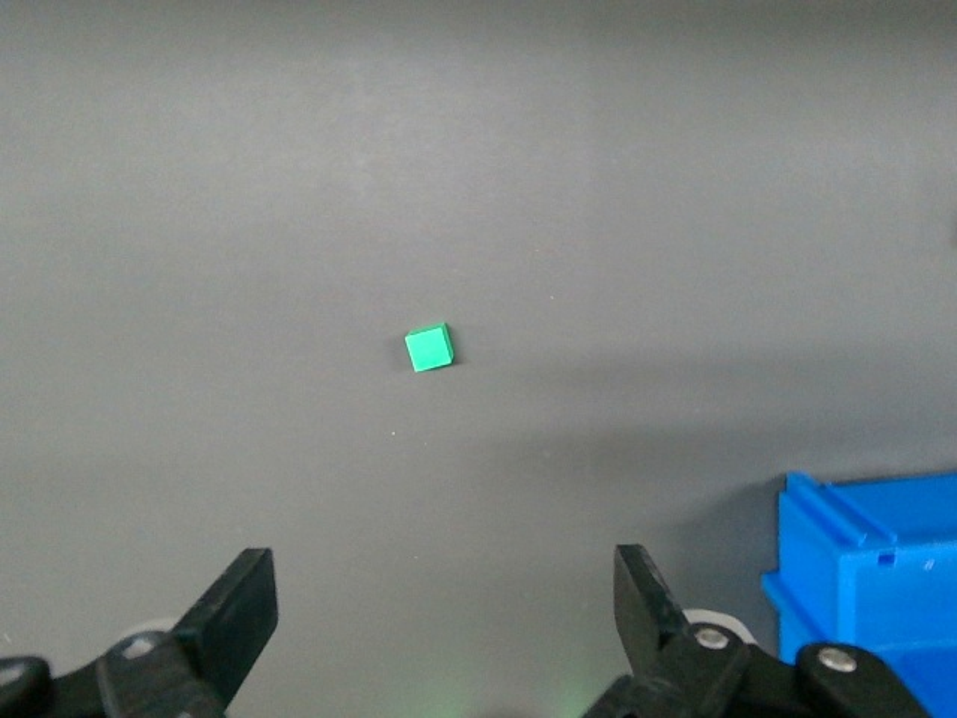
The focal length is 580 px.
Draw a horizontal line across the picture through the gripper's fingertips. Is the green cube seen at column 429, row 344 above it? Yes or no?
Yes.
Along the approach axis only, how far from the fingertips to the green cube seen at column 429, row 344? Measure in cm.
~40.2 cm.
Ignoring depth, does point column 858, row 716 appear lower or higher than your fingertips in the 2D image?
Lower.
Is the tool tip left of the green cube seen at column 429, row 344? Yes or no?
No.
